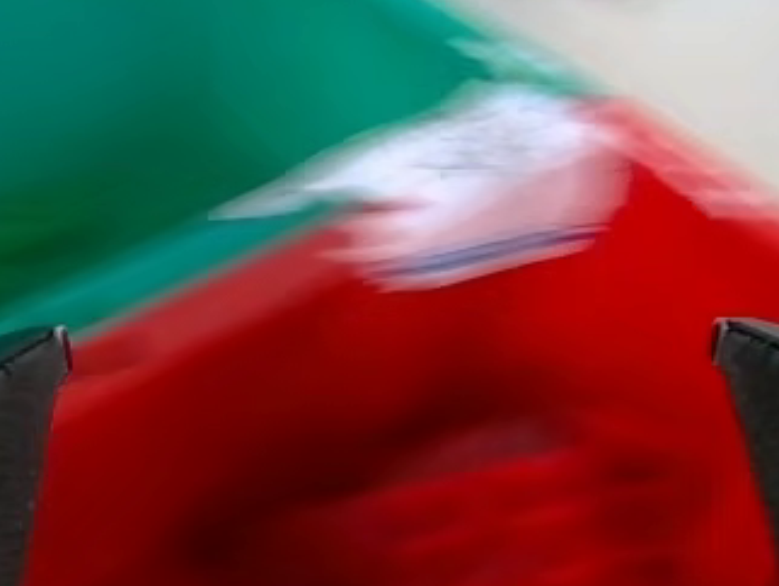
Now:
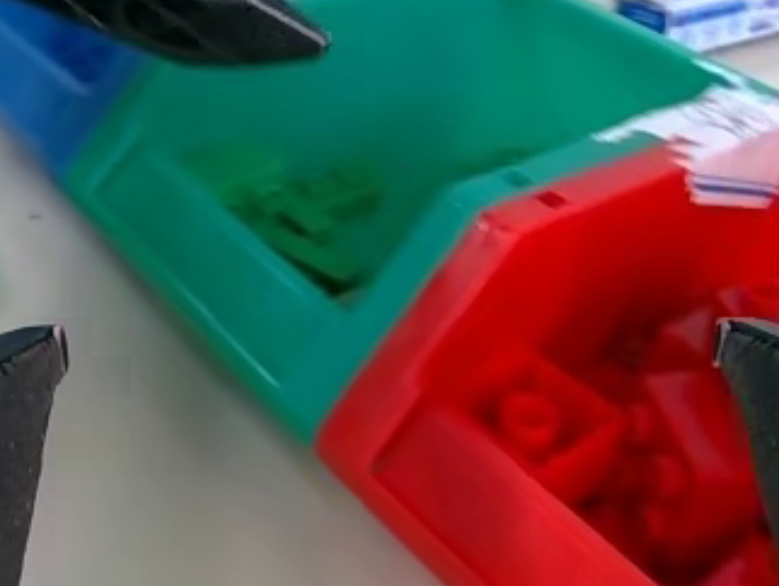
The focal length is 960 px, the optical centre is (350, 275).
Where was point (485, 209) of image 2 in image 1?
hidden
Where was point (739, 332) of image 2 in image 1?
on the gripper
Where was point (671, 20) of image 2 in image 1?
out of view
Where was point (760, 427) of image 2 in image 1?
on the gripper
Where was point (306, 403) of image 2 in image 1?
out of view
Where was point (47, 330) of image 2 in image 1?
on the gripper
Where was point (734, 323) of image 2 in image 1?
on the gripper
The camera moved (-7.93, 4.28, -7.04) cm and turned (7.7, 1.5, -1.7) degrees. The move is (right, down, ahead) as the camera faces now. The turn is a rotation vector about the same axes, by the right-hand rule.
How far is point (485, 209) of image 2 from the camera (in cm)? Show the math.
Match in image 1: hidden, so can't triangulate
Depth by eye ≈ 21.0 cm
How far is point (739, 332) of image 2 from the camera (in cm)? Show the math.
Match in image 1: it moves with the camera, so can't triangulate
Depth by eye ≈ 9.9 cm
